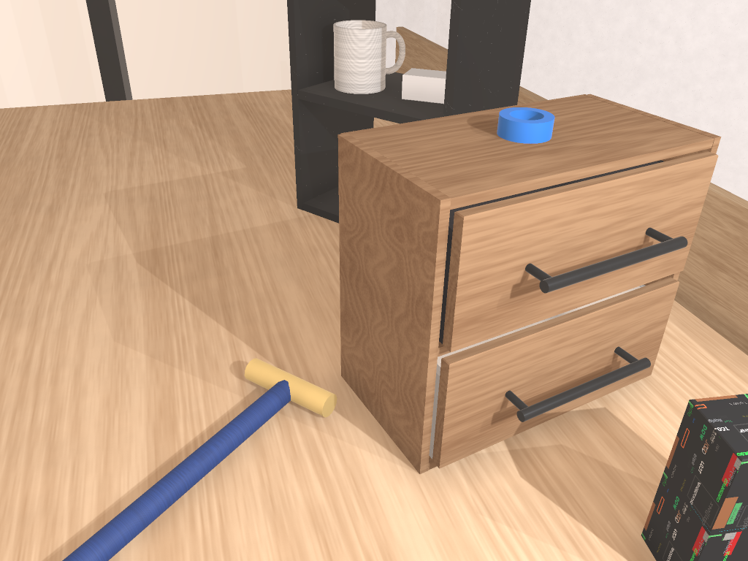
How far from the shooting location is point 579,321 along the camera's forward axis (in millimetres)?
620

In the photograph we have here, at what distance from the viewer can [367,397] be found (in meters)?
0.695

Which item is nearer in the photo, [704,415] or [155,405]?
[704,415]

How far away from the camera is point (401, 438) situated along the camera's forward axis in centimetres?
64.3

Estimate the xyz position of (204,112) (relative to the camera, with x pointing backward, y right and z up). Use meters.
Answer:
(-1.629, -0.429, 0.426)

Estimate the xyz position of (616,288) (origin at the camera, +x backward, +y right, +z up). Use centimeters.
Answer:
(-62.5, 23.7, -0.7)

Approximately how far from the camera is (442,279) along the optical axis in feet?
1.691

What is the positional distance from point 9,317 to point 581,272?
0.723m

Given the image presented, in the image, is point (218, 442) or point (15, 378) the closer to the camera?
point (218, 442)

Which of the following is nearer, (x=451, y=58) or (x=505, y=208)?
(x=505, y=208)

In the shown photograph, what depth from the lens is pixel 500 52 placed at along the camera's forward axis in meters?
0.924

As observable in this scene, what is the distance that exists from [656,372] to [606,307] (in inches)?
7.45

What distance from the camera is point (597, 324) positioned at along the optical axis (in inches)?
25.11

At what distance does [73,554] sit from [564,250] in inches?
18.80

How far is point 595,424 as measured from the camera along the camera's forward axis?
0.689 m

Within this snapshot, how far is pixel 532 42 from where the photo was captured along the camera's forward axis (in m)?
3.598

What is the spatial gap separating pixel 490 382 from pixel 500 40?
54.6cm
